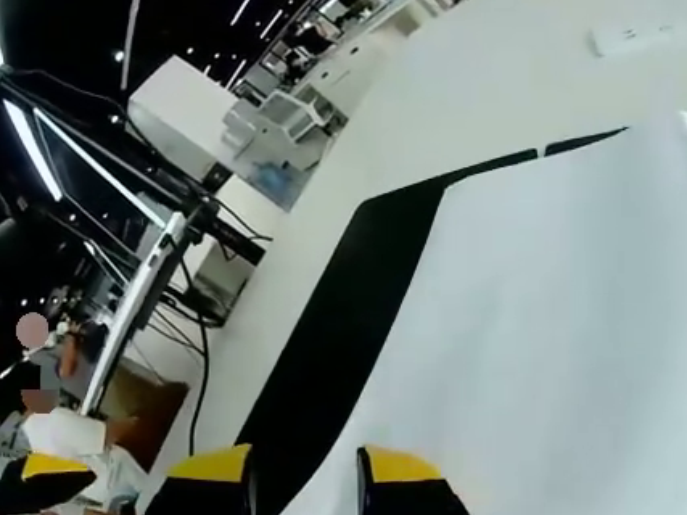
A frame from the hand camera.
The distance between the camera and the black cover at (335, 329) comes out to 0.232 m.
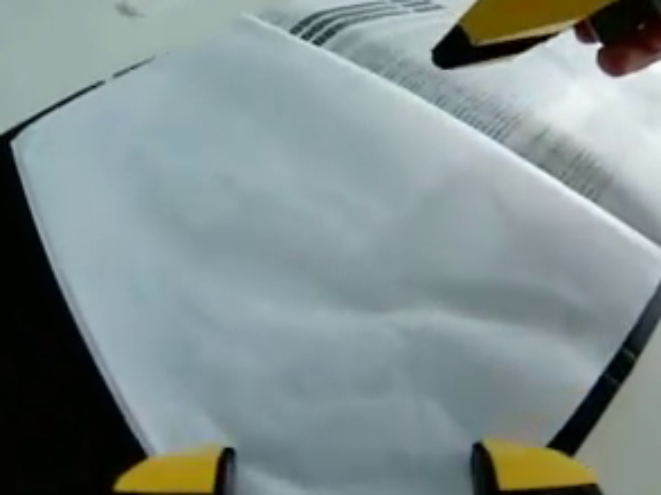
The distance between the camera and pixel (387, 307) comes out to 0.154 m.
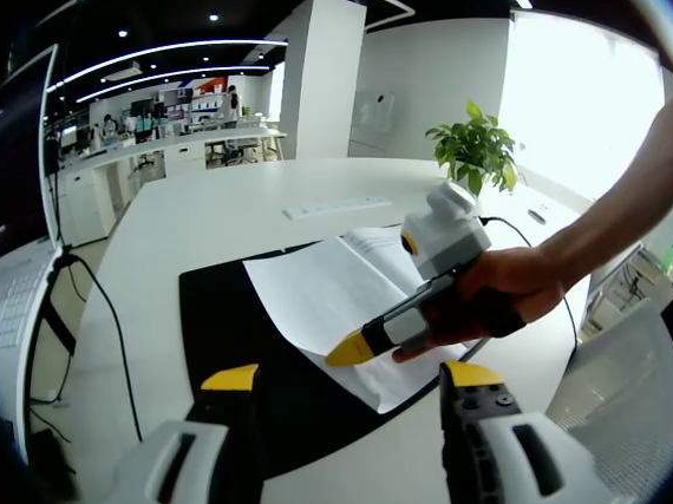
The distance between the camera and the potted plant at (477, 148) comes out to 0.745 m.
